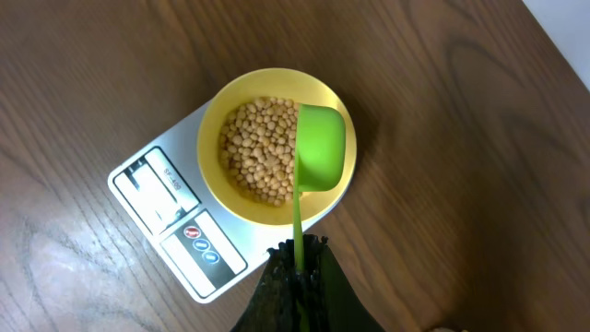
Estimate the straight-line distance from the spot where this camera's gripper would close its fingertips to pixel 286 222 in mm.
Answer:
130

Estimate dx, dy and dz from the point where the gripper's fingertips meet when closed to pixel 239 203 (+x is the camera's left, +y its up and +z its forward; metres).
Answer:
(0.041, 0.004, 0.140)

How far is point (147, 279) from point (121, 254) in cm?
3.5

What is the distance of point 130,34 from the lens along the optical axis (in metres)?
0.30

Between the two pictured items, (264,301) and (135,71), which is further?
(135,71)

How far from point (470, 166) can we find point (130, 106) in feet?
1.20

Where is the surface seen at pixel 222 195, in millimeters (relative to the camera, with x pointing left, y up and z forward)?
(53, -23, 227)

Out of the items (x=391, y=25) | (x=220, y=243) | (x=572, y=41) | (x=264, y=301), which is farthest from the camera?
(x=572, y=41)

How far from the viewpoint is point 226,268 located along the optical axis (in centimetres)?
27.9

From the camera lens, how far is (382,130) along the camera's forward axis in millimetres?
322

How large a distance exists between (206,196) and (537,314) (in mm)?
387

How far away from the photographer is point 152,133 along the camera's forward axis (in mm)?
296

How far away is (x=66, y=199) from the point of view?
28.4 centimetres

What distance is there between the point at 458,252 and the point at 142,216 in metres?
0.33

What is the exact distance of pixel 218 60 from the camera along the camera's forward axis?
0.31 meters

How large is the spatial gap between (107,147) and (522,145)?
448 millimetres

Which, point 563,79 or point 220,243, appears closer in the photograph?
point 220,243

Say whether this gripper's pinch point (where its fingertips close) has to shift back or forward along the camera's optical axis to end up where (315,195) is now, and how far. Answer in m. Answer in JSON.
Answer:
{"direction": "forward", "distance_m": 0.157}

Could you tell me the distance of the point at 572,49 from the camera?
35.0 centimetres

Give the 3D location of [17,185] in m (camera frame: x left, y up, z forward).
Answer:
(0.260, -0.020, 0.280)

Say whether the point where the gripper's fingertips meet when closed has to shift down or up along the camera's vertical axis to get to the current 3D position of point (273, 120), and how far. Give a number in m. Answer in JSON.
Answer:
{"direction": "up", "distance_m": 0.073}

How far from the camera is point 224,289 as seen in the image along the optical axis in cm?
28.0

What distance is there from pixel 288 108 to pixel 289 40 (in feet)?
0.32

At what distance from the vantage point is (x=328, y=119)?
0.14 metres

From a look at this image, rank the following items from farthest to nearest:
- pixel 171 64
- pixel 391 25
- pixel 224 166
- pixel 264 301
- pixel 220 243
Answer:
pixel 391 25
pixel 171 64
pixel 220 243
pixel 224 166
pixel 264 301

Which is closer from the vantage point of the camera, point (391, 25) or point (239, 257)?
point (239, 257)

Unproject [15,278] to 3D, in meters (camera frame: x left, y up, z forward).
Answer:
(0.258, -0.107, 0.277)
